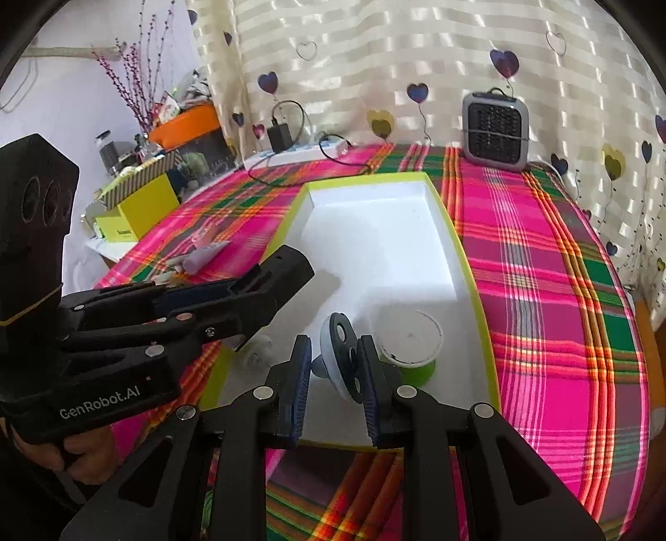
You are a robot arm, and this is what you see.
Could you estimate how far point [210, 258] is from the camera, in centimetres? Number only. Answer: 27.7
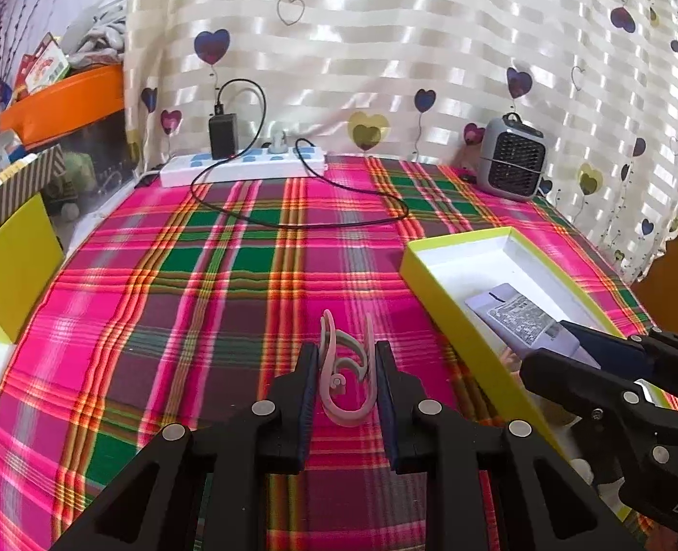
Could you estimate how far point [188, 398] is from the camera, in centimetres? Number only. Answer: 16.2
